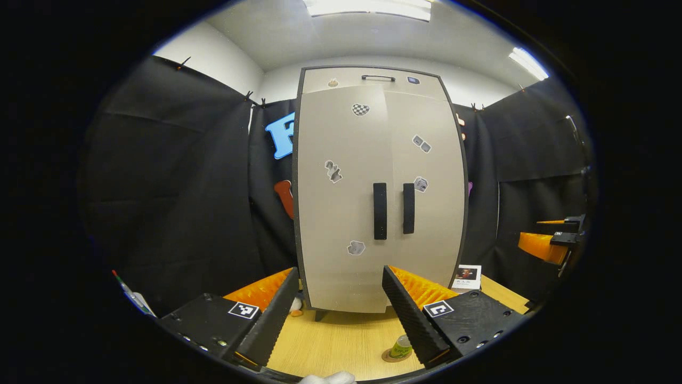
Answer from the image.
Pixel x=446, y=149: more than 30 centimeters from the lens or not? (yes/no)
yes
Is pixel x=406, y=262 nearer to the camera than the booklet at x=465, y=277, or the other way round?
pixel x=406, y=262
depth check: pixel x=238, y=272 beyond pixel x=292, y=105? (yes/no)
no
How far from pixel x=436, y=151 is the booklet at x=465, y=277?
approx. 70.1 centimeters
